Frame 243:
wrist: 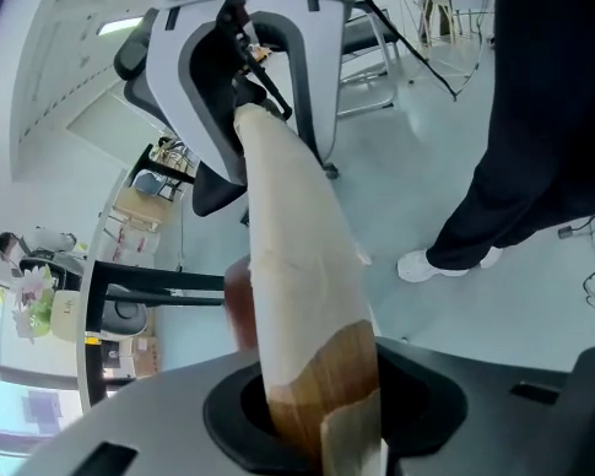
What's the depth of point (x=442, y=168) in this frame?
Roughly 626 mm.
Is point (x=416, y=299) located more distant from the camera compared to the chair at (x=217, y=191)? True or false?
False.
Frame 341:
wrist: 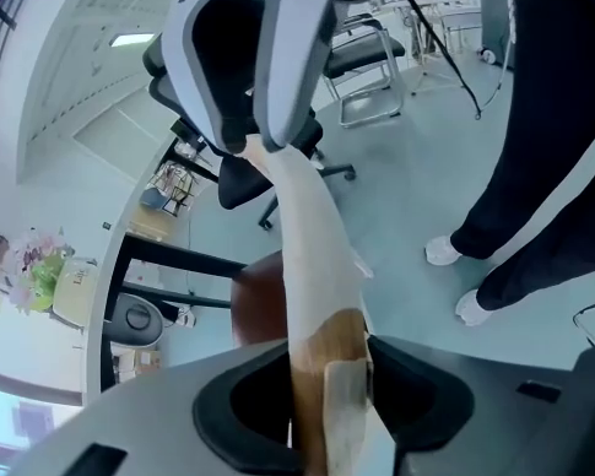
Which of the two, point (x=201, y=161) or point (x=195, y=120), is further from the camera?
Point (x=201, y=161).
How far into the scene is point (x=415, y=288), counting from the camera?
Roughly 584 mm.
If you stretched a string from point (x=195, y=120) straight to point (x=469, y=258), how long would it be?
Roughly 805 mm.
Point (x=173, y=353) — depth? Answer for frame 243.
Roughly 1347 mm.
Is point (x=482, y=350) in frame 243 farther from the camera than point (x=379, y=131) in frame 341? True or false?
False.
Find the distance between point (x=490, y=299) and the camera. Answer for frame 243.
Roughly 390 mm.
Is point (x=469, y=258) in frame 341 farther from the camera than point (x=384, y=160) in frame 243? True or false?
False.
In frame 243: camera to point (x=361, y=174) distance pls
Roughly 849 mm.
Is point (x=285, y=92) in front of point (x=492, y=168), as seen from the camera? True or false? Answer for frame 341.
True.
